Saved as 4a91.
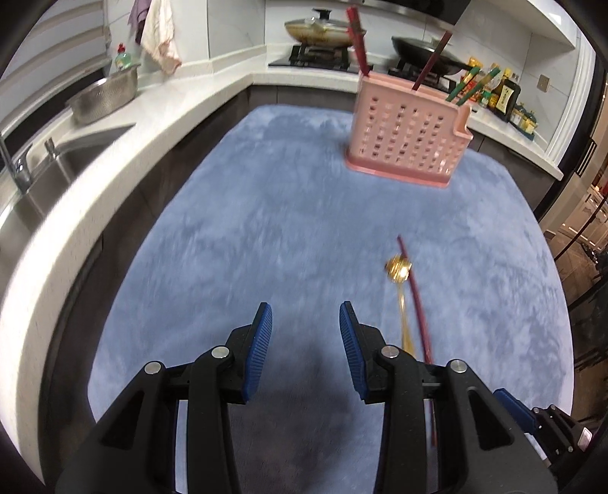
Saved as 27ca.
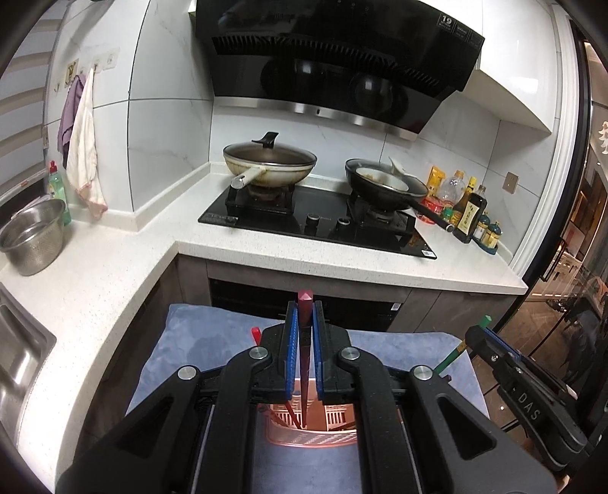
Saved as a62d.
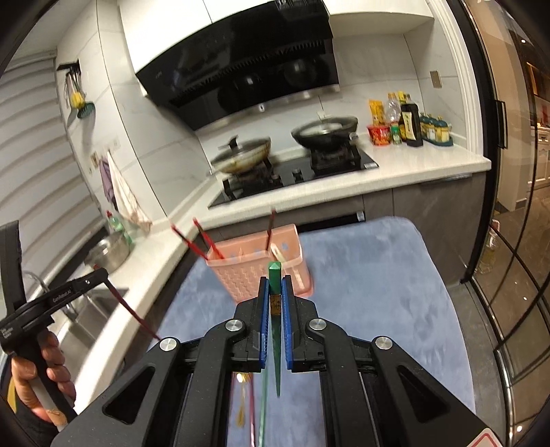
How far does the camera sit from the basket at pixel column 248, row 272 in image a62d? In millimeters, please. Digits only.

407

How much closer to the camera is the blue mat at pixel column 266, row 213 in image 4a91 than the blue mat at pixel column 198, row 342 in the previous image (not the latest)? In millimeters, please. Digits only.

102

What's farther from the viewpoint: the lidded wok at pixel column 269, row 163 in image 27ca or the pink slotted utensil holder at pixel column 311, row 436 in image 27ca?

lidded wok

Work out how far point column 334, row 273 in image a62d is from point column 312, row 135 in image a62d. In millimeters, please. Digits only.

601

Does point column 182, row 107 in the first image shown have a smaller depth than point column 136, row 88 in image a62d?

yes

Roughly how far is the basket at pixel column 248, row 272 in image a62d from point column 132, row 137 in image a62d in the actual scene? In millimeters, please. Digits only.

797

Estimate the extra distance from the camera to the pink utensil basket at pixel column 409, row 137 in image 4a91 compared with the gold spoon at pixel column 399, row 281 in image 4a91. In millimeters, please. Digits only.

46

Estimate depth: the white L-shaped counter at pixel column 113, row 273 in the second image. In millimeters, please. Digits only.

382

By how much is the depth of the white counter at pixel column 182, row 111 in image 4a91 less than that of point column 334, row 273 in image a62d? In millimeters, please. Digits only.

124

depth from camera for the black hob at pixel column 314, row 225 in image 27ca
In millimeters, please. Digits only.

684

